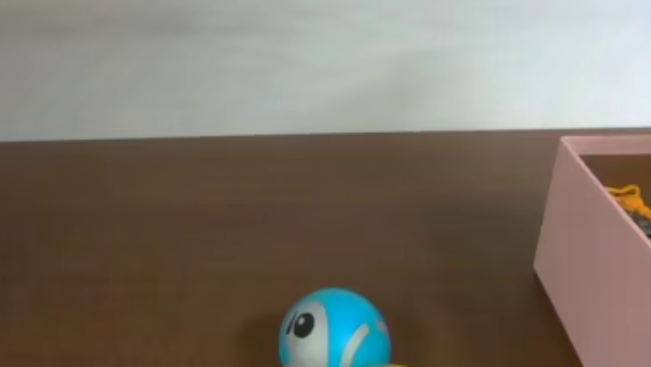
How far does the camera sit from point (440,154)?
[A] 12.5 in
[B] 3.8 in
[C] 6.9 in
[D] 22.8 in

[D]

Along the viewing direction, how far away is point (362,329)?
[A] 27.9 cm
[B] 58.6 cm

[A]

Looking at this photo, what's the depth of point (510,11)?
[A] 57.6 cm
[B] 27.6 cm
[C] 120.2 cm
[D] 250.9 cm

[A]

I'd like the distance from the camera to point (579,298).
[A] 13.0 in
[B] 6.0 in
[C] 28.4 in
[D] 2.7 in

[A]

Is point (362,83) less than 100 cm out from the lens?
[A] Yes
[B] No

[A]

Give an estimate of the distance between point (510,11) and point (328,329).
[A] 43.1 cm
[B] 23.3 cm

[A]

